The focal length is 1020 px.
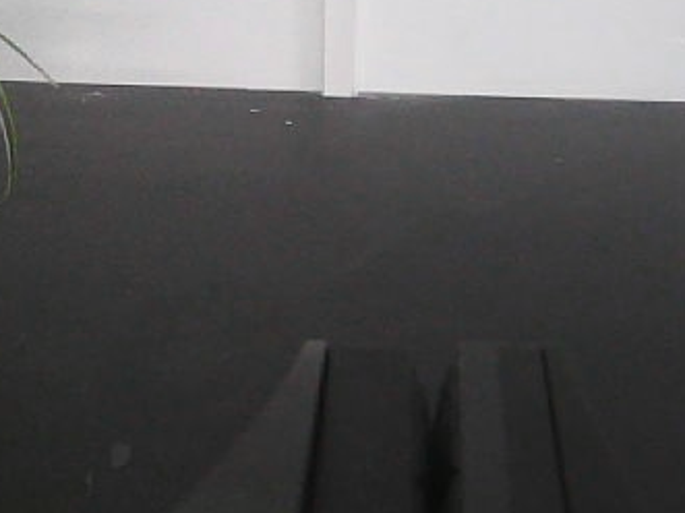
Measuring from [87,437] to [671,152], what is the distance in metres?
0.487

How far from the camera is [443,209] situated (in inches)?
24.95

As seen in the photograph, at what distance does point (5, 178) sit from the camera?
672mm

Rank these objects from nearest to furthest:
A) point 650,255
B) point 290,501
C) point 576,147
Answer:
point 290,501 < point 650,255 < point 576,147

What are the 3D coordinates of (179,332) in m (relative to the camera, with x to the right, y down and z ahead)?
(-0.076, 0.035, 0.497)

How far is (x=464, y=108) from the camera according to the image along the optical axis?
824mm

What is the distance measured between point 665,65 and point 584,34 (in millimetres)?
77

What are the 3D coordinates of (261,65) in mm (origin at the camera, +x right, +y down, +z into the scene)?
(-67, -159, 851)

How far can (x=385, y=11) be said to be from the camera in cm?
82.9

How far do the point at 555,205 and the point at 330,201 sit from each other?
14.3cm

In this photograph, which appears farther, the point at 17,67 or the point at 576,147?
the point at 17,67

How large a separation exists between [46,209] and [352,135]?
230mm

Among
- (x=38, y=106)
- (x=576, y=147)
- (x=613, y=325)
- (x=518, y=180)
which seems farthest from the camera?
(x=38, y=106)

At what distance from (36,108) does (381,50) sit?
0.273 metres

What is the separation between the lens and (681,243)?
0.595 metres

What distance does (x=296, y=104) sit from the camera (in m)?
0.826

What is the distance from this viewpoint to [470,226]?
0.614 m

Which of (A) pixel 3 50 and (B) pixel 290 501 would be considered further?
(A) pixel 3 50

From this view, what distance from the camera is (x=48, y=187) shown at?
0.660 m

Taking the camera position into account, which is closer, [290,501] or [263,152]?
[290,501]

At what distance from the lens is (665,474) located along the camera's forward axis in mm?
399

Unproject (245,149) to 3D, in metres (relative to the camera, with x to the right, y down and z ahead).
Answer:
(-0.068, -0.075, 0.725)

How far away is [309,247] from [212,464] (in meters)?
0.196
